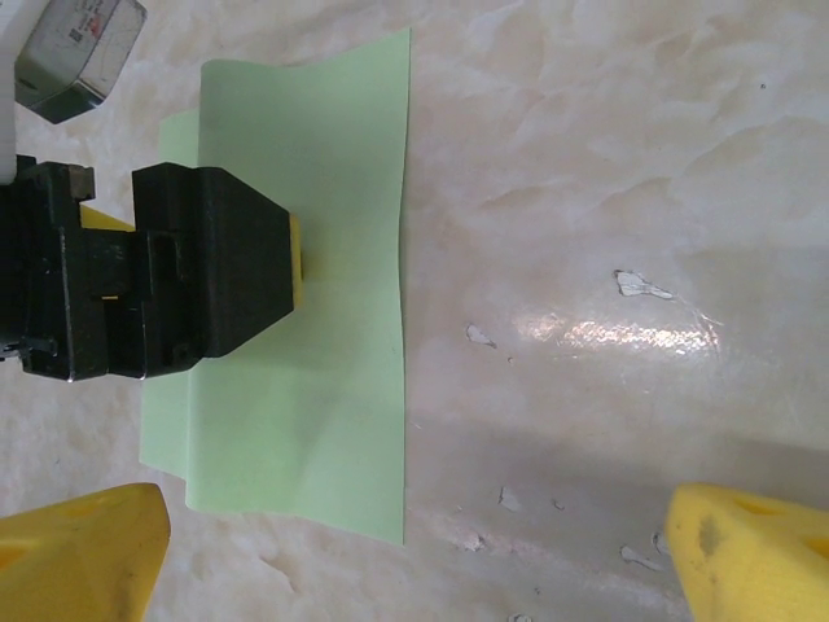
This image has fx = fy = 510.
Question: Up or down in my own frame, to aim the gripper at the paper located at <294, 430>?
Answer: Shift down.

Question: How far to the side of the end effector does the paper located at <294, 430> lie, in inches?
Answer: Around 2 in left.

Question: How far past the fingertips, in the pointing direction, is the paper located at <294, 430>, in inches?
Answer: 4 in along the approach axis.

